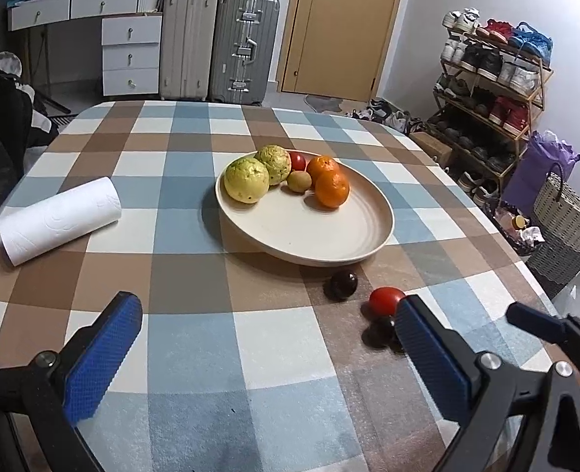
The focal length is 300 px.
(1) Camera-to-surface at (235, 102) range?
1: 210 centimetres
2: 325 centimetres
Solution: 1
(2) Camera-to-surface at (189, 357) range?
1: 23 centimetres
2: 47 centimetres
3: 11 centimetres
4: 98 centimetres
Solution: 1
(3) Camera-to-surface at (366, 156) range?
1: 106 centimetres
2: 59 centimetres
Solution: 2
